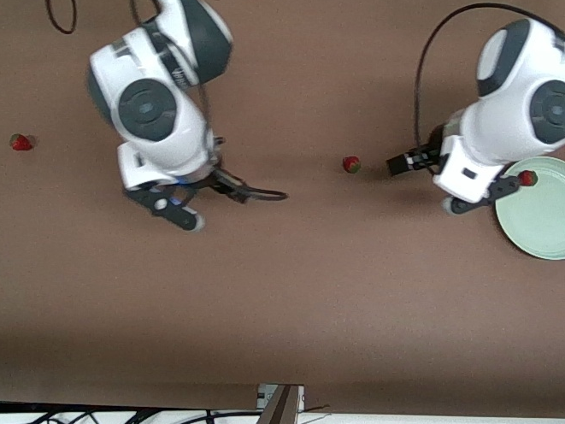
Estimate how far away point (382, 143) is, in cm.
110.7
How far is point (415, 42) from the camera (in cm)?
118.1
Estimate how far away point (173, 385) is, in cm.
96.6
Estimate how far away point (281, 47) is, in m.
1.181
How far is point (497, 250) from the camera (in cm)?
103.9
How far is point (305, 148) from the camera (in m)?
1.109
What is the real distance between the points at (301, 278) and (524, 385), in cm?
42.8
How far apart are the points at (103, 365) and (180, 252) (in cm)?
23.1
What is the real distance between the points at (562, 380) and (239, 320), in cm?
57.4
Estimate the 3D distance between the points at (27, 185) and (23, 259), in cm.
14.2
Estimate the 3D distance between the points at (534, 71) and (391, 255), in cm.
51.1
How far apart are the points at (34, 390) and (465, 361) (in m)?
0.752
